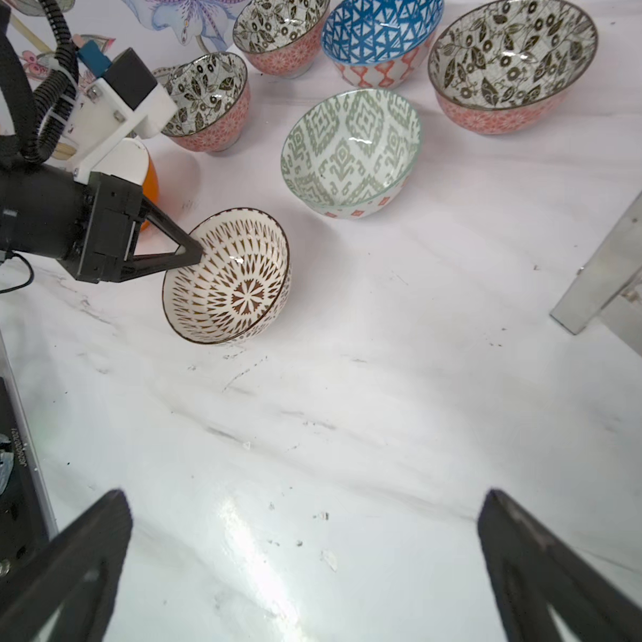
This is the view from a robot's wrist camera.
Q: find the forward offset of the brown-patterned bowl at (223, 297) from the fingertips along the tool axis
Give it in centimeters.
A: 23.4
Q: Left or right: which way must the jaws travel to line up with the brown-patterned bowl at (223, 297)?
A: left
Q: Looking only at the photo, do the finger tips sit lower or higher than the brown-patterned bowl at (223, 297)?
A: lower
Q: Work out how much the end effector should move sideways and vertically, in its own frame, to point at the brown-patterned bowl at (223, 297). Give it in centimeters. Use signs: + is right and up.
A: (-6.7, -5.5)
